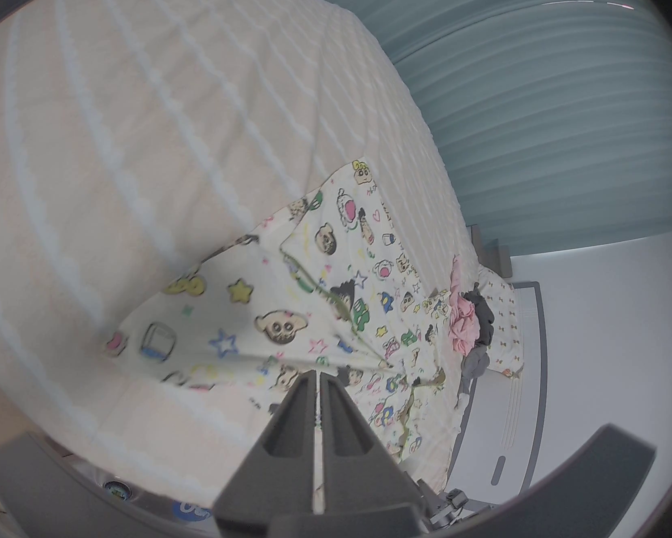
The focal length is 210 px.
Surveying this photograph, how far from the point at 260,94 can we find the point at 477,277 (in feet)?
4.664

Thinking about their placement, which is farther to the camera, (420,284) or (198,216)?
(420,284)

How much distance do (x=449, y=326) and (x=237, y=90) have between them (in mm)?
838

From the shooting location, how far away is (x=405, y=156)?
0.560 meters

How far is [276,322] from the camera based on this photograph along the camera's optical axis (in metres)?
0.197

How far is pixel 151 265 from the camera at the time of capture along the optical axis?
12.8cm

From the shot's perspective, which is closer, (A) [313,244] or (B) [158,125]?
(B) [158,125]

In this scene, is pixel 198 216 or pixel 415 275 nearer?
pixel 198 216

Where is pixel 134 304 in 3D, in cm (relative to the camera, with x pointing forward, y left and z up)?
(11.5, 15.1, -2.8)

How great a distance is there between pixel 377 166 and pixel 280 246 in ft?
1.020

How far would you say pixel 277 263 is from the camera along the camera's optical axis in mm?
210

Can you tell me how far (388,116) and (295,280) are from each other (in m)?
0.570

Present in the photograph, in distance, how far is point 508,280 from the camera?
55.11 inches

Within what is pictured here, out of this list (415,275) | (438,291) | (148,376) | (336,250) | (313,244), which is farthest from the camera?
(438,291)

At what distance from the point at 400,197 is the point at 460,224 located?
0.765m

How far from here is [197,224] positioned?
159mm

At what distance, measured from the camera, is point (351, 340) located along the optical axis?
28.7 cm

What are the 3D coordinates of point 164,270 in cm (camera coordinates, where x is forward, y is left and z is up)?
(13.5, 13.5, -0.2)

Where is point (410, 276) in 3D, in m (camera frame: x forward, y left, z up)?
(0.456, -0.165, -0.017)

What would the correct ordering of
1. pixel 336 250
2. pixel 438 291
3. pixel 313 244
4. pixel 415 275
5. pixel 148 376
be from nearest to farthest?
1. pixel 148 376
2. pixel 313 244
3. pixel 336 250
4. pixel 415 275
5. pixel 438 291

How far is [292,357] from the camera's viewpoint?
0.208m

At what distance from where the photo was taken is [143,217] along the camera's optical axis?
12.4cm

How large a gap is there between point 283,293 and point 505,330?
4.576 ft
